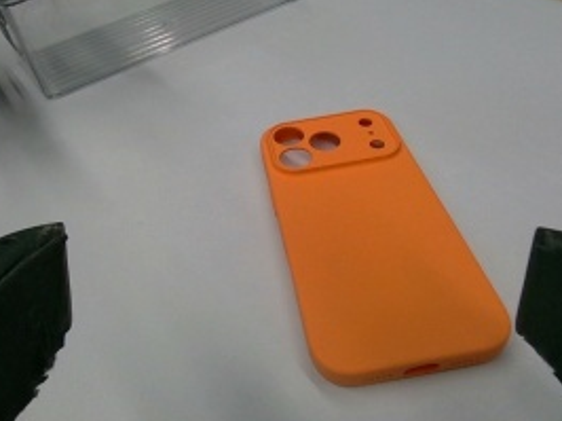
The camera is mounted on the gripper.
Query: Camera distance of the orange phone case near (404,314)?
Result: Approximately 17.2 cm.
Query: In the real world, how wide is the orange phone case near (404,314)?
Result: It's about 7.2 cm across.
